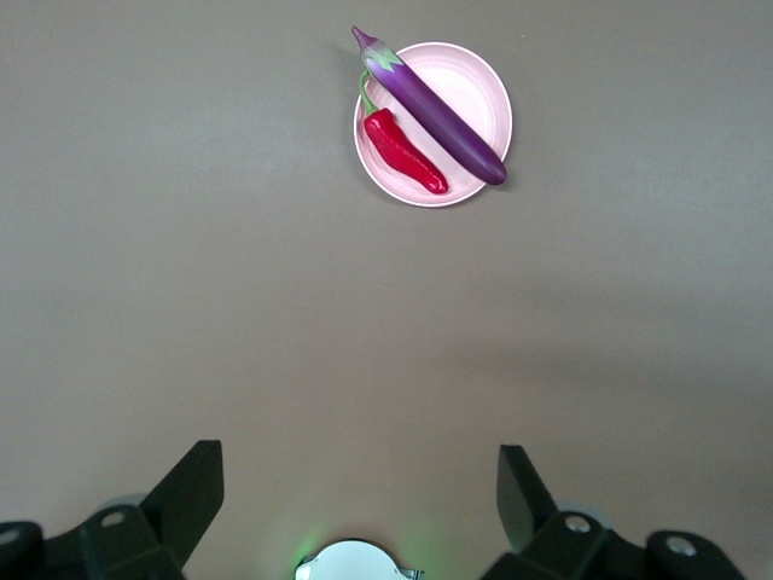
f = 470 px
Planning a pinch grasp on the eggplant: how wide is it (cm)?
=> 3.7
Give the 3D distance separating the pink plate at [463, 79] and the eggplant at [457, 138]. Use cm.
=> 9.1
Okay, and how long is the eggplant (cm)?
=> 25.0
